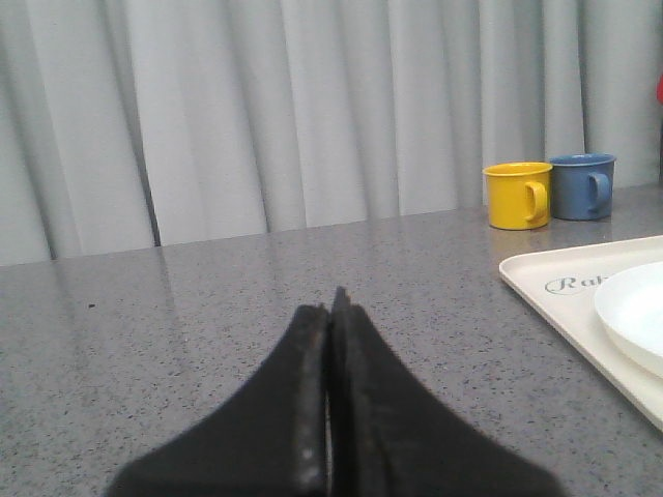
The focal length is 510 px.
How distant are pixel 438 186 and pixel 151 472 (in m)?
0.694

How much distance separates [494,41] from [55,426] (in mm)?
633

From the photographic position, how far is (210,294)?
0.516 m

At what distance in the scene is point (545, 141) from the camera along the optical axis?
72.0cm

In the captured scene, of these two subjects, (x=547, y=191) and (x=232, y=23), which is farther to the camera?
(x=232, y=23)

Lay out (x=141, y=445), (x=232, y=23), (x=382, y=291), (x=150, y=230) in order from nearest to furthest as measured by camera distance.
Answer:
(x=141, y=445) < (x=382, y=291) < (x=232, y=23) < (x=150, y=230)

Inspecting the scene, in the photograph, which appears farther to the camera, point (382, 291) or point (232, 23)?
point (232, 23)

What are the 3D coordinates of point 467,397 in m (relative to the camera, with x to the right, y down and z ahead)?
(0.078, 0.099, 0.293)

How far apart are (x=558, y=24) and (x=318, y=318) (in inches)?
27.52

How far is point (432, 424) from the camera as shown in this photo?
0.232ft

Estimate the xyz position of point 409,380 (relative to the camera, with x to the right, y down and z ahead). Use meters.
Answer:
(0.013, 0.026, 0.084)

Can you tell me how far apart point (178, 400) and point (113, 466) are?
0.061 meters

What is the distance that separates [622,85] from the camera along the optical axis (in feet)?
2.286

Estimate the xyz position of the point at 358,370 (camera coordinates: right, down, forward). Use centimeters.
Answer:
(0.5, 2.5, 8.7)

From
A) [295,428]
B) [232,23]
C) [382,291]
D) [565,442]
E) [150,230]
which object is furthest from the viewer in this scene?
[150,230]

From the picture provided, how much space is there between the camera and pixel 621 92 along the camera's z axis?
0.699 m

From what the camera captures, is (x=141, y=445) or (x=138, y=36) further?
(x=138, y=36)

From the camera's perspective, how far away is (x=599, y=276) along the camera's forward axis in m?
0.427

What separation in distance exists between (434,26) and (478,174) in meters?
0.212

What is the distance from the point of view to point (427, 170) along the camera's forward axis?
715 millimetres

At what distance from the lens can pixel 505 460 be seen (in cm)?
6.2

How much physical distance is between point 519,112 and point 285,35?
33.2 centimetres

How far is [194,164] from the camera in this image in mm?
696
